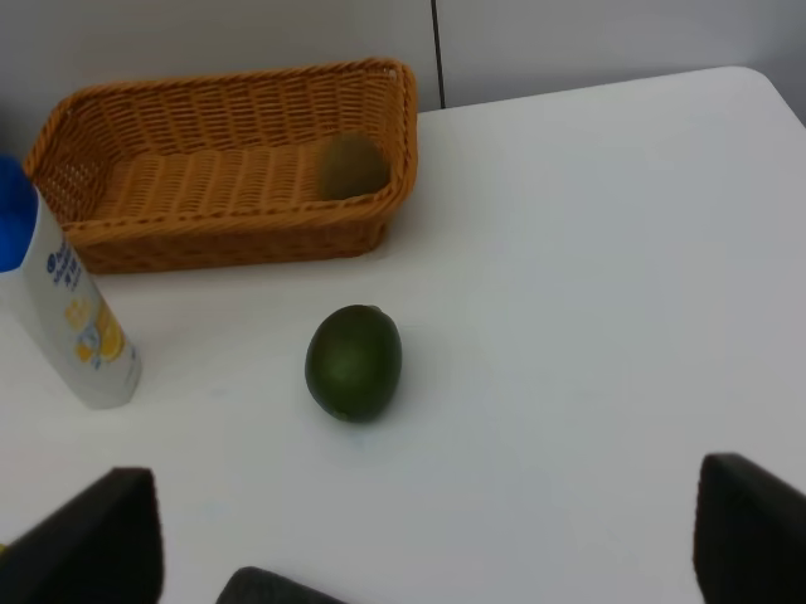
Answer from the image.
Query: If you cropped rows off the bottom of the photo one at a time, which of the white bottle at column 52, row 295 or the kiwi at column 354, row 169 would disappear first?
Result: the white bottle
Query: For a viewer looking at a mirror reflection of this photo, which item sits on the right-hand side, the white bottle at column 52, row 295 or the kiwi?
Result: the white bottle
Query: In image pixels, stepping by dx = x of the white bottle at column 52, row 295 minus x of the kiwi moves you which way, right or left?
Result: left
